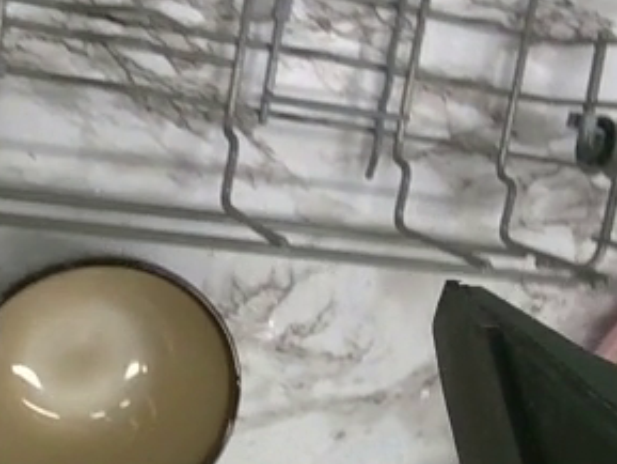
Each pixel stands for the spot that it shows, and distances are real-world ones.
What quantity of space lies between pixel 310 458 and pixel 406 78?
0.19 meters

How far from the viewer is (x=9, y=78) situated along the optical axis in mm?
332

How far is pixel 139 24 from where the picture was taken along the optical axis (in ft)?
1.14

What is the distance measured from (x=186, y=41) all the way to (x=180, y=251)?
9.3 cm

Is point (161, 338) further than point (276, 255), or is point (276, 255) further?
point (276, 255)

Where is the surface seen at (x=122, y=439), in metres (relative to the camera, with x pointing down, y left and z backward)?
(0.089, 0.080, -0.358)

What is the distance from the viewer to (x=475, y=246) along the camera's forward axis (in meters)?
0.44

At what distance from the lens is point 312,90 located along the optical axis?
1.263 ft

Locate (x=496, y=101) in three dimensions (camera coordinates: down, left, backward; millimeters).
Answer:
(-66, -94, -426)

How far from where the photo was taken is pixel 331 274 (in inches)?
16.17

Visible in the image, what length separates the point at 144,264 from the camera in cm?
31.0

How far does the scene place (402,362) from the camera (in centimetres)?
43.7

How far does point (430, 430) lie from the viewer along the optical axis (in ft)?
1.49

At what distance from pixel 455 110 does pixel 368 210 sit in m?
0.07

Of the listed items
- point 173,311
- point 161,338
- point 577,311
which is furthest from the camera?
point 577,311

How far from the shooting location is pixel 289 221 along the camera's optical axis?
0.40m

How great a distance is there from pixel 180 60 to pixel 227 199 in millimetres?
65

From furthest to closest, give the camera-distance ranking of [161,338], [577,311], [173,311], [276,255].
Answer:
[577,311]
[276,255]
[161,338]
[173,311]

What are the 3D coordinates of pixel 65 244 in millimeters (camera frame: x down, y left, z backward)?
(5, 105, -356)

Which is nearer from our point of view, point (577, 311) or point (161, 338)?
point (161, 338)

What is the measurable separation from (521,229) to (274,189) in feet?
0.47

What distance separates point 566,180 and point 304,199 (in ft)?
0.50
